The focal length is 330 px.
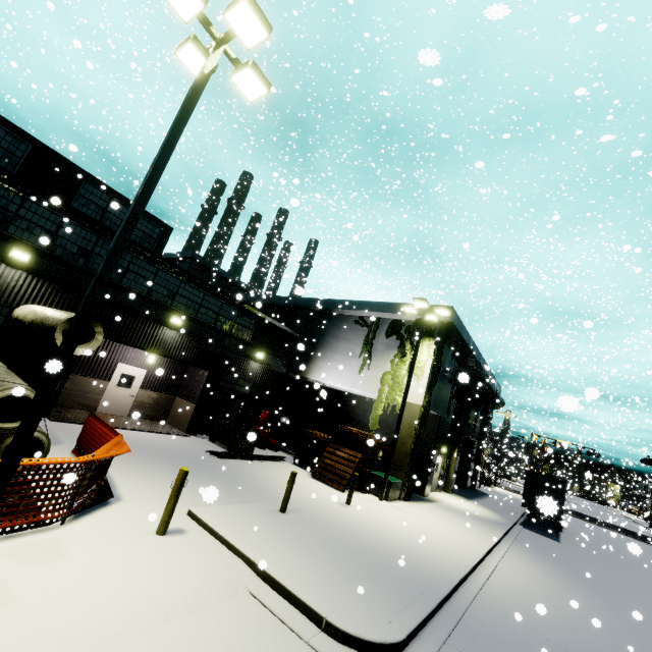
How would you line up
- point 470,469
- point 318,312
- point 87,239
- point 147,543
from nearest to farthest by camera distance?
point 147,543 < point 87,239 < point 318,312 < point 470,469

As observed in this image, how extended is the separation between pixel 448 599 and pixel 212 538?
19.4 ft

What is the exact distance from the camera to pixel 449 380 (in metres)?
23.4

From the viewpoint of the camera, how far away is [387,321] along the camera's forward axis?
21297 mm

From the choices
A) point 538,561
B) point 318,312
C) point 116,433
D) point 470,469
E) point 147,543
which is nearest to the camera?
point 147,543

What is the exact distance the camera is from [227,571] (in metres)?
6.23

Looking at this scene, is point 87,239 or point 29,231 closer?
point 29,231

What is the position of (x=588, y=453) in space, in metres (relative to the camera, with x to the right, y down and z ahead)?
(36.84, 17.95, 45.78)

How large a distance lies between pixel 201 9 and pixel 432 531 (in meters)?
16.9

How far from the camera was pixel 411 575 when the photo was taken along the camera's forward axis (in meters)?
8.21

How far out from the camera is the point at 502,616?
26.6ft

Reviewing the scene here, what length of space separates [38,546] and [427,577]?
8.41 meters

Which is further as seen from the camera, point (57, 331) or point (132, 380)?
point (132, 380)

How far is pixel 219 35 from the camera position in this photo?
6699 millimetres

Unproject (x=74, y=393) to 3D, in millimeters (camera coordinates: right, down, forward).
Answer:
(-11428, 3083, 14836)

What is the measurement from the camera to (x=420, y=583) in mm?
7926

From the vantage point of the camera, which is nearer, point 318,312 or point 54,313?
point 54,313

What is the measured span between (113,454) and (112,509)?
4.32 feet

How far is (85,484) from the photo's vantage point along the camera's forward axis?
6.71 metres

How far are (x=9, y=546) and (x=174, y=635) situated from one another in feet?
9.90

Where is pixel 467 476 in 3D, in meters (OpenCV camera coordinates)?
(13.34, 14.20, 30.81)

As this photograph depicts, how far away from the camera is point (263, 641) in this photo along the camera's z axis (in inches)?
194

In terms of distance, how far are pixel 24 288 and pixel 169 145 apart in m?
9.84
